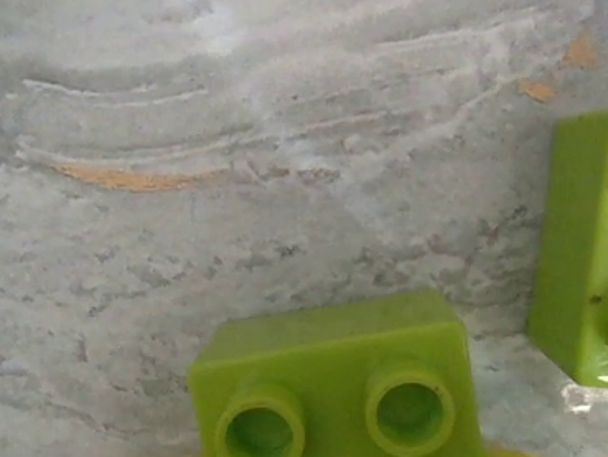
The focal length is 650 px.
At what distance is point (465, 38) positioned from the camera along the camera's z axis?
86 mm

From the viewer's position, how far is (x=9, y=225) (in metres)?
0.091

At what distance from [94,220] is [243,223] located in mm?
20

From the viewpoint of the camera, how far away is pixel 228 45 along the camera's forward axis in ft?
0.286

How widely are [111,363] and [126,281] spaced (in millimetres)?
12

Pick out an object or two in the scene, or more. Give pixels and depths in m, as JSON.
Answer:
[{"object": "lime brick", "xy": [348, 447], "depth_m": 0.072}]

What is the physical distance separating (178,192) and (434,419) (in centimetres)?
4.5

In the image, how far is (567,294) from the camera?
0.075 metres

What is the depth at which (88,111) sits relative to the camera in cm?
8.9

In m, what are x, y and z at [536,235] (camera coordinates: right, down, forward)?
(0.032, 0.001, 0.088)

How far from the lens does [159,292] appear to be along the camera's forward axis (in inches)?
3.58

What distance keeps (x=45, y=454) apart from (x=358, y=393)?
0.166 feet

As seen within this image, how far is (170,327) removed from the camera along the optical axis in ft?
0.300

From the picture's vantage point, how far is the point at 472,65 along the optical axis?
0.282 feet

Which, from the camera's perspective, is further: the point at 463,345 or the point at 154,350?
the point at 154,350

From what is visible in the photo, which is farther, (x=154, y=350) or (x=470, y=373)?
(x=154, y=350)

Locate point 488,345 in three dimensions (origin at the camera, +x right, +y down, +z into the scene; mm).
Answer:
(26, 17, 90)
